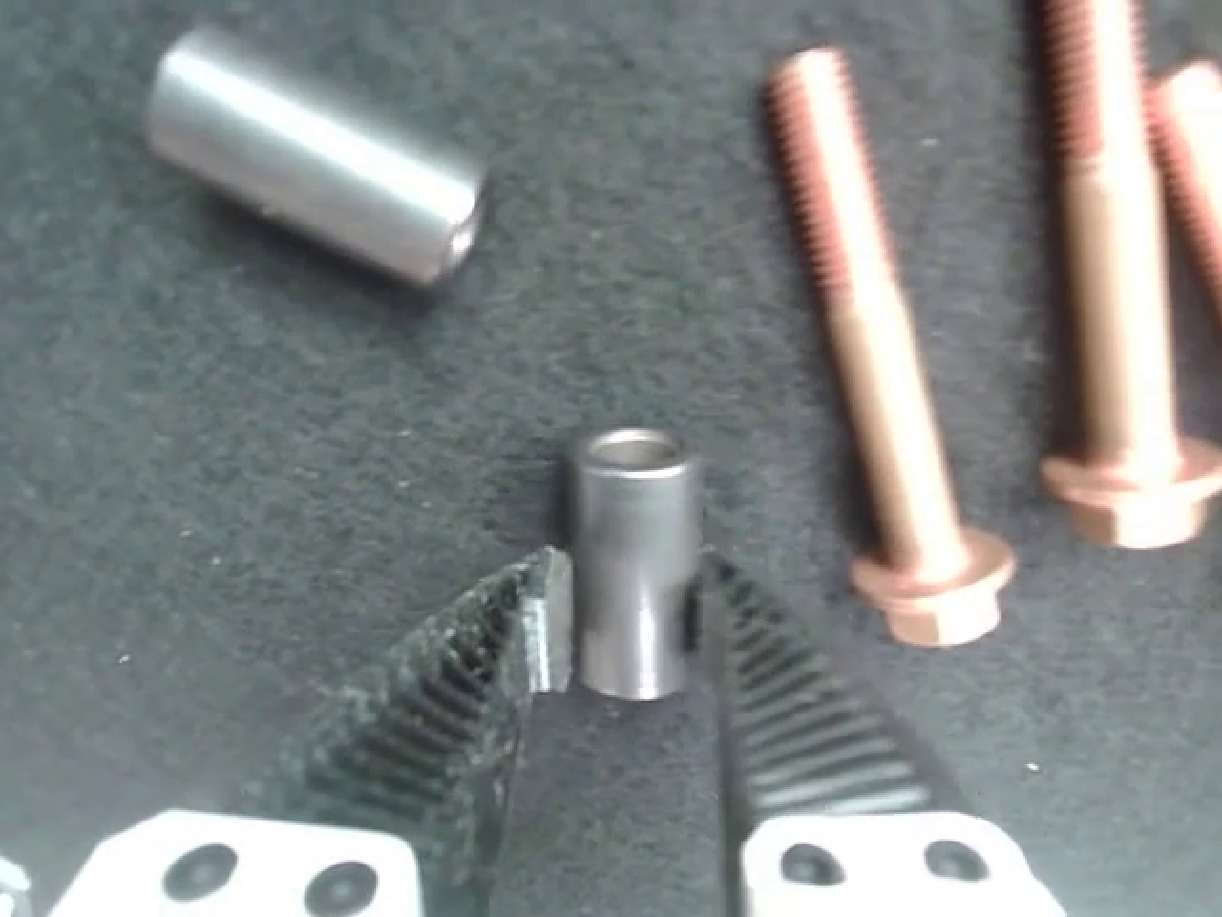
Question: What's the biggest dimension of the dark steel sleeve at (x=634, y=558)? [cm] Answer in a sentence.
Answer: Lengthwise, the dark steel sleeve at (x=634, y=558) comes in at around 4cm.

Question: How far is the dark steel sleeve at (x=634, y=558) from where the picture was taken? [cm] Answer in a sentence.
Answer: The distance between the lens and the dark steel sleeve at (x=634, y=558) is 12cm.

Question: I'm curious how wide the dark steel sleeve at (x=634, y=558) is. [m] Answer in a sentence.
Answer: Side to side, the width of the dark steel sleeve at (x=634, y=558) is about 0.02m.

